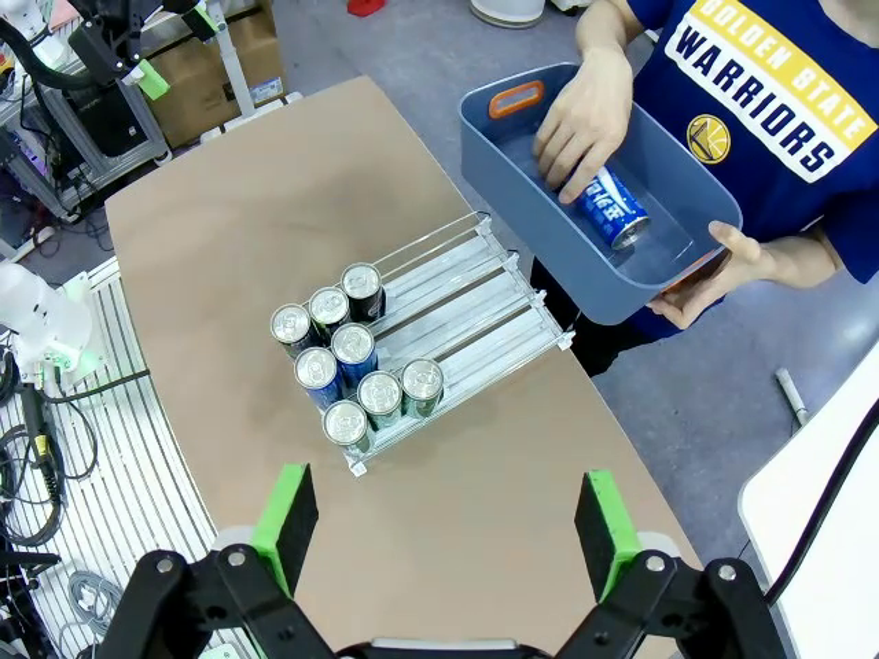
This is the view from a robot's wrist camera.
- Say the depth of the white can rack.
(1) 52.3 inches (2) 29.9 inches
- (2) 29.9 inches
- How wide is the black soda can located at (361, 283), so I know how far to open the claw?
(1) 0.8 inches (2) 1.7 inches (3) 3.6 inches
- (2) 1.7 inches
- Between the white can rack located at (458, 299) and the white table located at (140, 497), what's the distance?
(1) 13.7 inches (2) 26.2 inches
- (2) 26.2 inches
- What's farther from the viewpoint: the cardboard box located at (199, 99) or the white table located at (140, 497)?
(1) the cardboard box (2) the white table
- (1) the cardboard box
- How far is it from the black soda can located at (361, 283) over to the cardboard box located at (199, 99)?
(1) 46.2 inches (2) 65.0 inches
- (2) 65.0 inches
